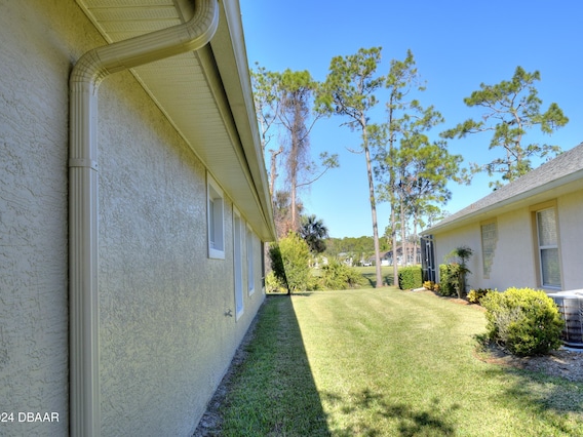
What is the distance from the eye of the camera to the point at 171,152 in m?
3.43

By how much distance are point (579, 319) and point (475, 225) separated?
280 inches

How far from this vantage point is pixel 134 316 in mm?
2394

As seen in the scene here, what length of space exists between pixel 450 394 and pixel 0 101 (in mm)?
4822

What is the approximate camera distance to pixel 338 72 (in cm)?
2784

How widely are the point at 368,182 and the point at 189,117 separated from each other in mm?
25043

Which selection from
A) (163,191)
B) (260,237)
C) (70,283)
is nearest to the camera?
(70,283)

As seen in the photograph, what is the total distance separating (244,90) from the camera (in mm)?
2871

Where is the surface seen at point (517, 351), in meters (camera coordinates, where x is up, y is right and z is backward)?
(-1.93, 3.29, -5.32)

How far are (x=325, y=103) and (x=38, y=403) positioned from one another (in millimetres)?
27901

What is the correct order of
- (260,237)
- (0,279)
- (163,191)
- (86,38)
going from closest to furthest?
(0,279) → (86,38) → (163,191) → (260,237)

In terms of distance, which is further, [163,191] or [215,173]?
[215,173]

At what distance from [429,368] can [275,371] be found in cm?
222

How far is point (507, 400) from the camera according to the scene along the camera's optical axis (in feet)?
13.2

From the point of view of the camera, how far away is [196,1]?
5.84 ft

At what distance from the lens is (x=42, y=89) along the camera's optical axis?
1.53 meters

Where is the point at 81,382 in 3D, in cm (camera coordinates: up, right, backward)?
(-67, -86, -158)

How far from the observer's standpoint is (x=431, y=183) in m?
28.2

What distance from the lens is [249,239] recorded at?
12.2 m

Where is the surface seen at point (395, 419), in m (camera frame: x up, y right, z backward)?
(-2.05, 1.06, -3.79)

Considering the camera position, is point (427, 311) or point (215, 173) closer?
point (215, 173)

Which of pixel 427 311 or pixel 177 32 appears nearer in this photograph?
pixel 177 32

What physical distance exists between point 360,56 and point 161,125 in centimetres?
2735
